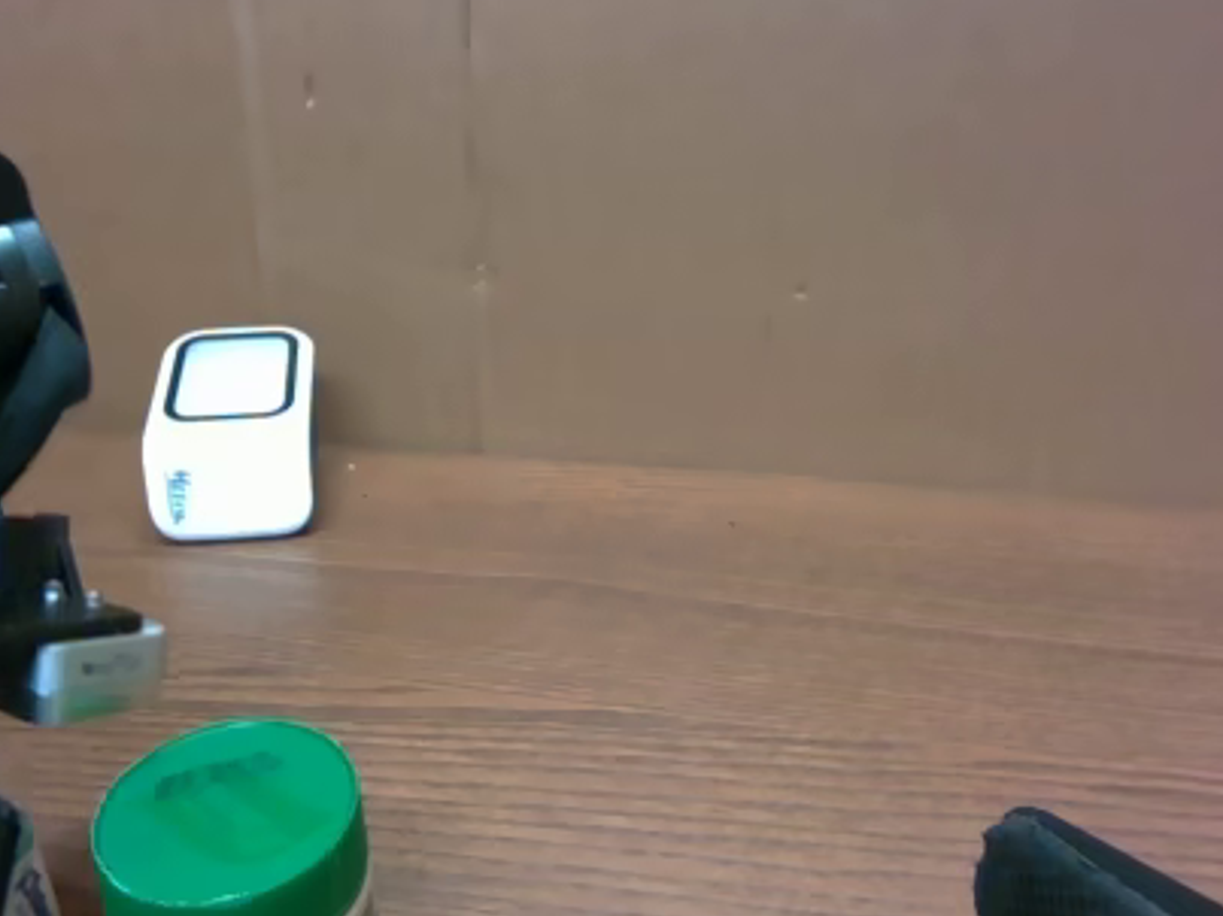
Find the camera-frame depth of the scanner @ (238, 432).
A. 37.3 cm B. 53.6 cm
B
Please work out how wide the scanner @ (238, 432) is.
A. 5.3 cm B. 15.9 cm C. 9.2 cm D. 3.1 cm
C
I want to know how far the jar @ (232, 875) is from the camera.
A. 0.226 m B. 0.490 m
A
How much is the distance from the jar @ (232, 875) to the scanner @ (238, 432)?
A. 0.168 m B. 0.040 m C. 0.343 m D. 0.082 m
C
